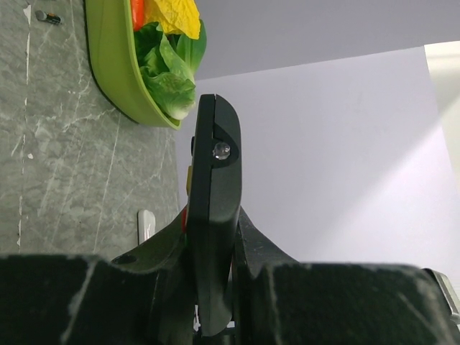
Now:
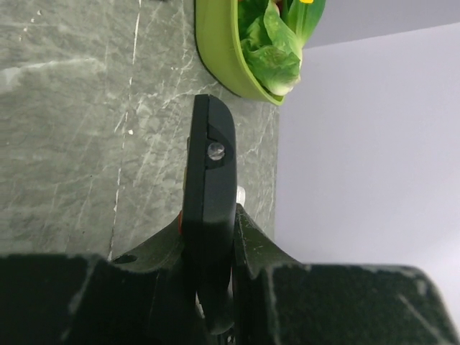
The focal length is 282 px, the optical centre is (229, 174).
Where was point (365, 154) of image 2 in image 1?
[255, 170]
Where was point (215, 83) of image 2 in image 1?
[113, 109]
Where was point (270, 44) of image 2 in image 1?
[168, 71]
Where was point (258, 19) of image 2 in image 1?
[154, 49]
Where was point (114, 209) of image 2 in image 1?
[18, 243]
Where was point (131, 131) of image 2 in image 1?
[30, 155]
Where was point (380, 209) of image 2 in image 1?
[274, 216]
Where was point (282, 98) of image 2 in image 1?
[179, 122]
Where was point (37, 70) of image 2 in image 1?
out of view
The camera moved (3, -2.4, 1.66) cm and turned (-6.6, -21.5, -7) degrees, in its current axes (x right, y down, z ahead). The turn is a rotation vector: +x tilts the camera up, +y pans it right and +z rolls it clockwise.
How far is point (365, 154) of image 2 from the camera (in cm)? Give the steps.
Match in image 1: (255, 170)
Lens distortion: small
With the camera's turn undone = (255, 170) rotated by (6.6, 21.5, 7) degrees = (374, 145)
Parallax in x = 374 − 365 = 9 px, too small to triangulate
Depth by eye ≈ 78.4 cm
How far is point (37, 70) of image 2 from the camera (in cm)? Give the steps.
Match in image 1: out of view, so can't triangulate
Depth by eye ≈ 22.0 cm
